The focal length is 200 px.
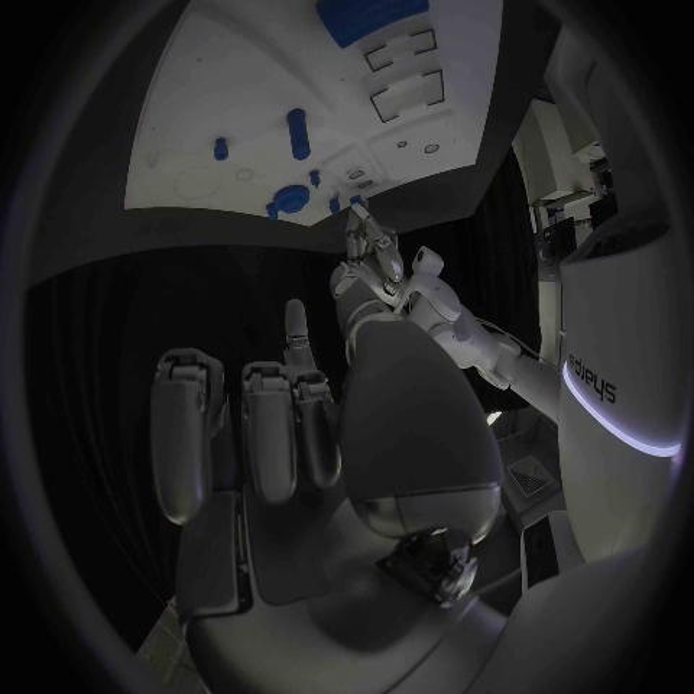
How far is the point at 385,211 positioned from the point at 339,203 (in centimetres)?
17.8

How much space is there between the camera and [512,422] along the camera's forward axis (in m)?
2.04

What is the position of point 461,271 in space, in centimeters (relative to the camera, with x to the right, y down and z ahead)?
(72.6, -36.8, 102.1)

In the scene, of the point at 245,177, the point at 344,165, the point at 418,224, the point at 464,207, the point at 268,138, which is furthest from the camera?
the point at 418,224

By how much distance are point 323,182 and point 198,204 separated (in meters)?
0.20

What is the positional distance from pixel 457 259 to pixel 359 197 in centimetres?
96.4

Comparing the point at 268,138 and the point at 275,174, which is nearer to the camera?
the point at 268,138

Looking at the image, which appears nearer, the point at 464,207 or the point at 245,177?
the point at 245,177

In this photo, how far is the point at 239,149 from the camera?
0.14 meters

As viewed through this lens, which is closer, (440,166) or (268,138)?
(268,138)

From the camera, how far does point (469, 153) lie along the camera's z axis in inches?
8.51

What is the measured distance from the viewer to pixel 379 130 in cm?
17.9

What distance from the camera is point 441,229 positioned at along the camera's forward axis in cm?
99.5

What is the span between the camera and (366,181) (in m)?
0.28

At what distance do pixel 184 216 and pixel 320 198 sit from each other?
0.798ft

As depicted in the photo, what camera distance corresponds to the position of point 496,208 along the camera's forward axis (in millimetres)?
917

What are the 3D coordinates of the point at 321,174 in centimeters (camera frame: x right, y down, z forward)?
(-3.4, -21.1, 25.0)

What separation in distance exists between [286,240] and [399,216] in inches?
13.46

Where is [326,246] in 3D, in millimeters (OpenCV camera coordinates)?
(-67, -304, 698)

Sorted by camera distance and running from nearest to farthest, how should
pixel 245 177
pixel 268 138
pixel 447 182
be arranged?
pixel 268 138 → pixel 245 177 → pixel 447 182

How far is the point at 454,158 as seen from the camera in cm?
23.1

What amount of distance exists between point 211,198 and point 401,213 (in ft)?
1.57

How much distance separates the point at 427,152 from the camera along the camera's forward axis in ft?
0.71
